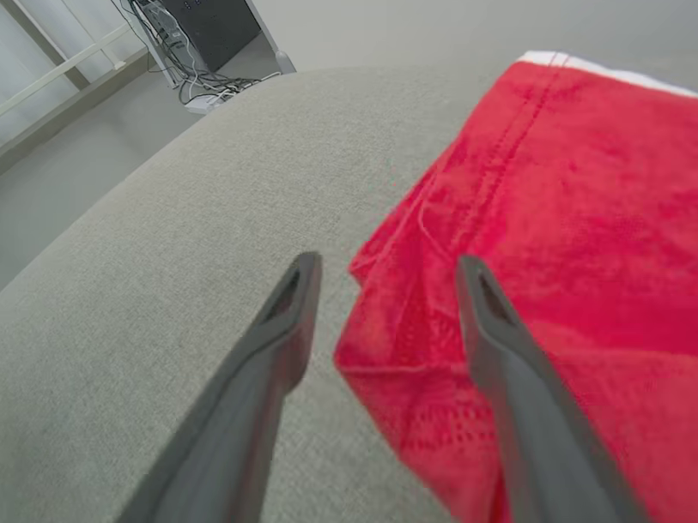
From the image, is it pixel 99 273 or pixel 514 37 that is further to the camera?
pixel 514 37

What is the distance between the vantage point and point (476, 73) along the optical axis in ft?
1.104

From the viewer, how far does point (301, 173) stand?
1.019 feet

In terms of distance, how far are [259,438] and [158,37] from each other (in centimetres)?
217.8

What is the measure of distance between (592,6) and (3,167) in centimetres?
332.4

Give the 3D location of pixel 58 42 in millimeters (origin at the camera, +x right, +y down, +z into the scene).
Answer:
(-1849, -1402, 2749)

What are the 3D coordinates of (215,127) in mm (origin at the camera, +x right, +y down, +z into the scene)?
(-148, -151, 479)

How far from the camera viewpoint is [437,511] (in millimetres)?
132

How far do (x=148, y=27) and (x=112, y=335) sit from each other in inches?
77.06

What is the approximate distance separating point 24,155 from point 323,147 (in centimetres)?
325.7

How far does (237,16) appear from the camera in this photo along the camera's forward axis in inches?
78.70

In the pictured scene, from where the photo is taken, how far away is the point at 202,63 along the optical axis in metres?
1.945

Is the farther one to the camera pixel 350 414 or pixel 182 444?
pixel 350 414

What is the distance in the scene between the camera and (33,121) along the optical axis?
2.824m

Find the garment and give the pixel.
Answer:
(662, 240)

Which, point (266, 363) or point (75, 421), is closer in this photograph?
point (266, 363)

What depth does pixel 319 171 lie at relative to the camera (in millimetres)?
302

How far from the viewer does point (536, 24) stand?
1.757ft
